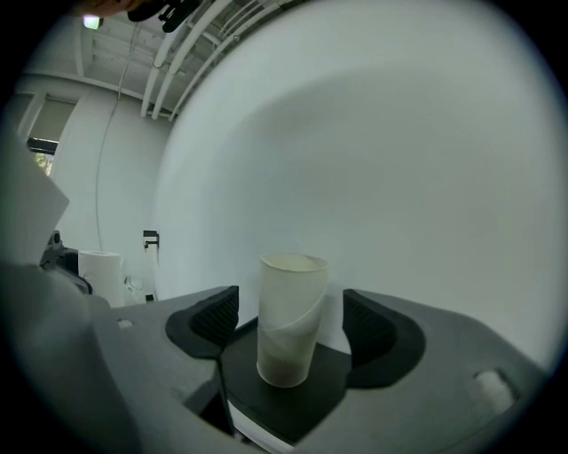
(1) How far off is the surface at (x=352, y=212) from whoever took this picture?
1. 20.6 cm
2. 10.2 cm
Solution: 2
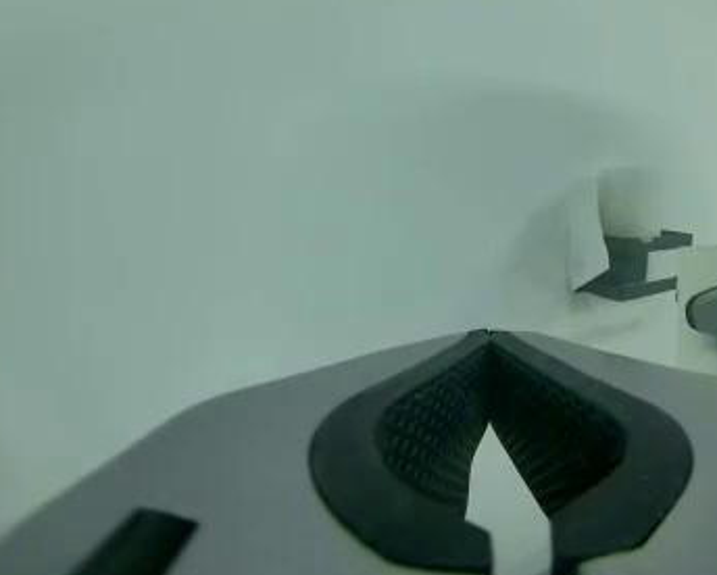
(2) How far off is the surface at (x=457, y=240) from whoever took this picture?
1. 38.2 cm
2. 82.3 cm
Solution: 1
